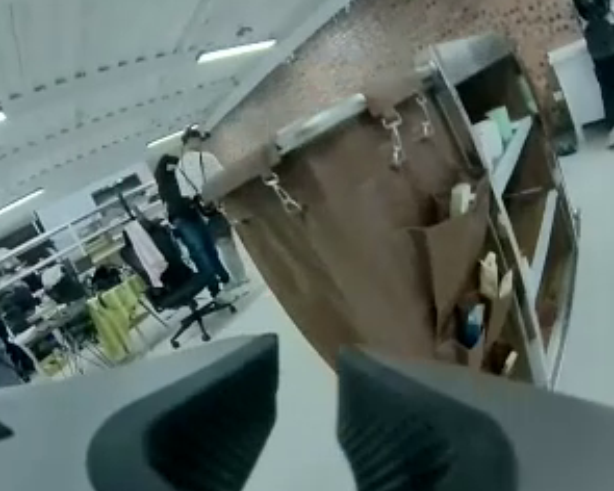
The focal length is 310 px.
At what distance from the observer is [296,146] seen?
1.106 feet

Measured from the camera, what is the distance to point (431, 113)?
1.463 ft

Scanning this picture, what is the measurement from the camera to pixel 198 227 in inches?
114.36

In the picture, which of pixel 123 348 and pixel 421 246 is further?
pixel 123 348

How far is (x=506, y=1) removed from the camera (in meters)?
2.14

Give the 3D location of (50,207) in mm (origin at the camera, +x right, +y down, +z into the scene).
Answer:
(-4208, -482, 4263)

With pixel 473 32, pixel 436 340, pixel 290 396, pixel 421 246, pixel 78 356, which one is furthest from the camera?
pixel 78 356

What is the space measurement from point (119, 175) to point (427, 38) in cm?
515.0

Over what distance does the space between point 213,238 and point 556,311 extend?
109.91 inches

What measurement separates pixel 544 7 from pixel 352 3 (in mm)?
2304

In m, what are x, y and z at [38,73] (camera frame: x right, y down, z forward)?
(-2.816, -1.659, 2.306)

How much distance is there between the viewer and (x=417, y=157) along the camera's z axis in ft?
1.33

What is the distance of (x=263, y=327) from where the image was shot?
237.1 cm

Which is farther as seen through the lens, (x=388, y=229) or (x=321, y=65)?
(x=321, y=65)

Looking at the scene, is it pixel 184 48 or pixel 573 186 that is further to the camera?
pixel 184 48

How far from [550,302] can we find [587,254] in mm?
567

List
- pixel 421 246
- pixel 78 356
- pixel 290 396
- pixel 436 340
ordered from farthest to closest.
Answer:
pixel 78 356, pixel 290 396, pixel 436 340, pixel 421 246

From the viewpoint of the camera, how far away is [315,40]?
3959mm

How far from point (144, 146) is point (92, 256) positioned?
2094 mm

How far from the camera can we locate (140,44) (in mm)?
2850

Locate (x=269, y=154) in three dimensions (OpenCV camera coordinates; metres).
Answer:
(-0.043, -0.103, 0.345)

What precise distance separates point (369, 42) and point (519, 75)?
3.25m

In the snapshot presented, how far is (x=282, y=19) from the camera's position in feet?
11.76
